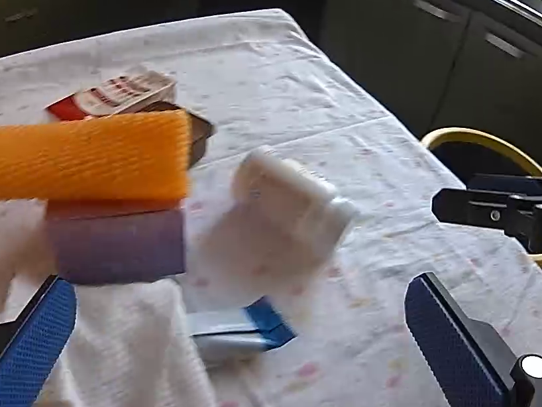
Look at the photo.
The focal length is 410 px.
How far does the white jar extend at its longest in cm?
8.4 cm
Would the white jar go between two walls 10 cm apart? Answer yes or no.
Yes
